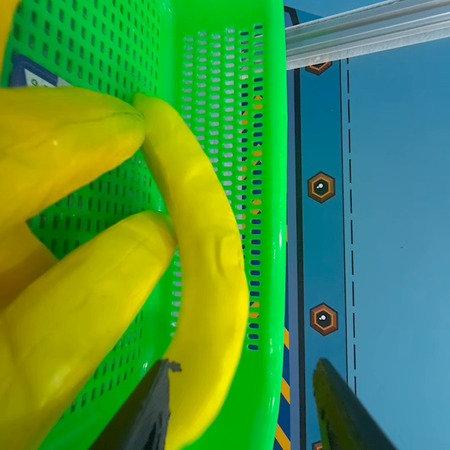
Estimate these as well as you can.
Determine the lateral and vertical displacement of the end effector required to align it with the green basket at <278, 184> in the gripper's own frame. [cm]

Roughly 2.6 centimetres right and 0.8 centimetres up.

Along the line the hand is pointing, how far ahead of the fingertips does the green basket at <278, 184> lie (cm)?

Roughly 14.5 centimetres.

